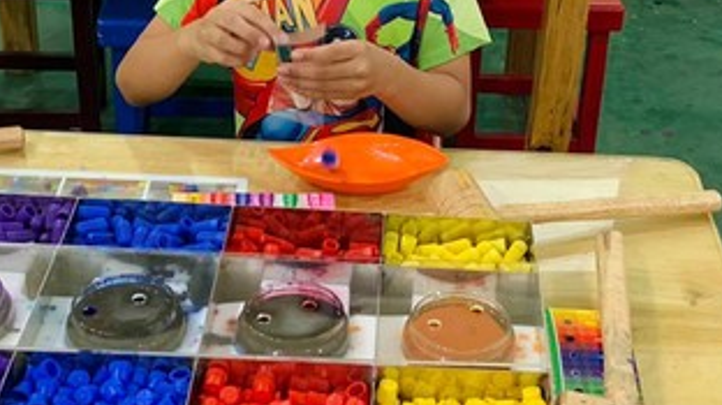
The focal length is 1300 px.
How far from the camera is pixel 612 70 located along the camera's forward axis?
3.49m

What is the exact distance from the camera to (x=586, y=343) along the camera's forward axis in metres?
1.21

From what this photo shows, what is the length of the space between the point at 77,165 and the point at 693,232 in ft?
2.25

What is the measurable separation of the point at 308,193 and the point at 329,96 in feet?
0.61

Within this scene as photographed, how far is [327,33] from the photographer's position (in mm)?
1652

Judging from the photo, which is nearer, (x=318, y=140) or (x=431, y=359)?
(x=431, y=359)

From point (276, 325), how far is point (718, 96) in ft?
8.24

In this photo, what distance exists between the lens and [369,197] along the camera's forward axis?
4.68 ft

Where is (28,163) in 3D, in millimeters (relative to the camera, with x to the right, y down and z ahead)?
(-365, -44, 1483)

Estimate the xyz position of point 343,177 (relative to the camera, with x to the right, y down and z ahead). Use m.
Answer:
(-0.02, -0.03, 1.43)

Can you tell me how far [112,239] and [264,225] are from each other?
0.47 ft

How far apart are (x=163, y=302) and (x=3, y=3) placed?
87.7 inches

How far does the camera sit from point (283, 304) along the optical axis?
3.79ft

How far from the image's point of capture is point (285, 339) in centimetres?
111

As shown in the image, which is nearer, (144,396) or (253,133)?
(144,396)

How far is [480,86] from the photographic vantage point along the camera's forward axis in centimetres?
281

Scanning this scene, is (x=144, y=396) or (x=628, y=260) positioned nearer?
(x=144, y=396)

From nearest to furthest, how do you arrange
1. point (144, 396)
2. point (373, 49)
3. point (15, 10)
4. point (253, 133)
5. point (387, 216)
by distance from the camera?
1. point (144, 396)
2. point (387, 216)
3. point (373, 49)
4. point (253, 133)
5. point (15, 10)

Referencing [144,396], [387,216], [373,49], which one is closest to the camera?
[144,396]

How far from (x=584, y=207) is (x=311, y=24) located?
19.1 inches

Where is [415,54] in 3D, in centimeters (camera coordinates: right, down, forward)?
(7, -20, 175)

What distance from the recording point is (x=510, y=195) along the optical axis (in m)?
1.45

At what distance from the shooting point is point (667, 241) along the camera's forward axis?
1400 millimetres
